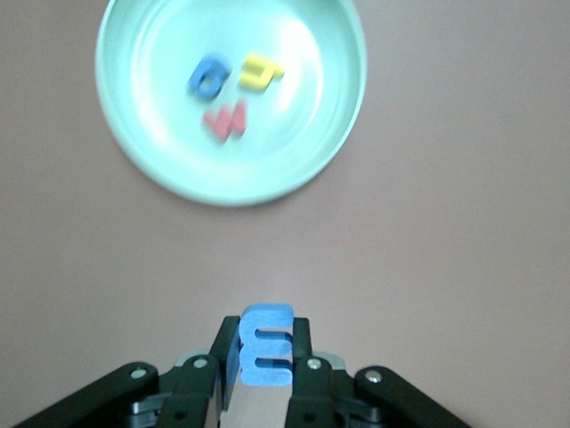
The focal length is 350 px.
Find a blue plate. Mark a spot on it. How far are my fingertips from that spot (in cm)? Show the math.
Where the fingertips would meet: at (266, 348), depth ~ 16.4 cm
Blue plate: at (153, 42), depth ~ 27.0 cm
Ahead = object depth - fingertip depth = 27.0 - 16.4 = 10.6 cm
Right of the fingertips ~ -9.6 cm
Down from the fingertips ~ -20.1 cm
Straight-line distance = sqrt(ahead**2 + right**2 + down**2) = sqrt(10.6**2 + (-9.6)**2 + (-20.1)**2) = 24.7 cm
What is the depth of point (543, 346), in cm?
32.4
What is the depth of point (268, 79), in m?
0.272
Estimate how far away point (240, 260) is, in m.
0.297
